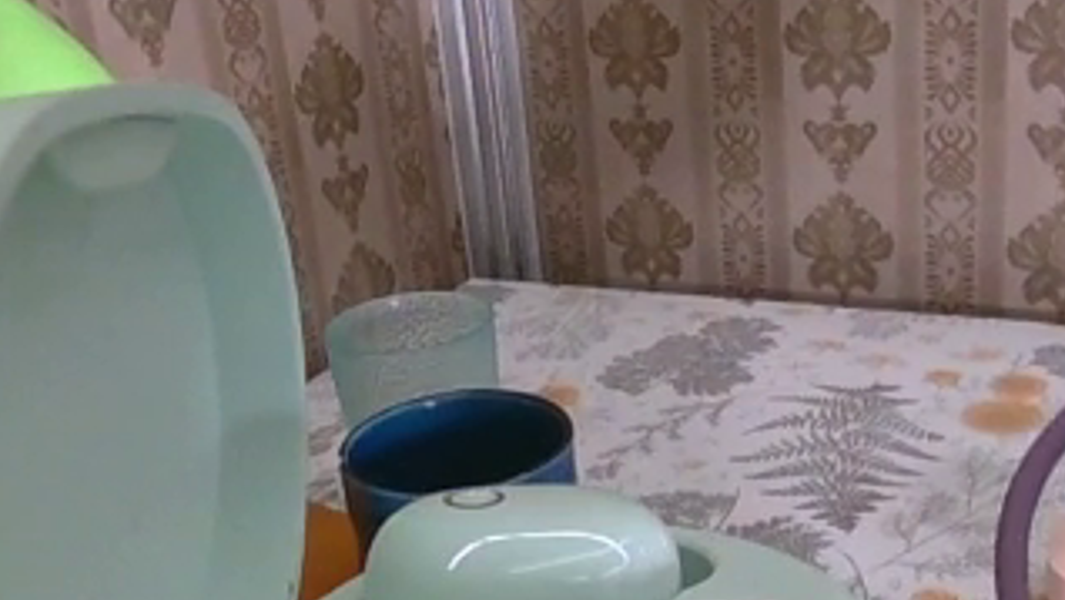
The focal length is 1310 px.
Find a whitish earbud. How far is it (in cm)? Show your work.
Position in the image: (483, 574)
Opposite edges: (366, 576), (678, 576)
Size in the image = 678 − 366 = 312 px
True size ≈ 2.0 cm
Distance = focal length × true size ÷ size in the image = 1310 × 2.0 ÷ 312 = 8.4 cm
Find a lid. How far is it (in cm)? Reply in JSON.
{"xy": [21, 484], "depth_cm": 7.0}
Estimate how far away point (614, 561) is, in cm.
8.3
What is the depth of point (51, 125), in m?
0.060
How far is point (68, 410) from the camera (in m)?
0.076
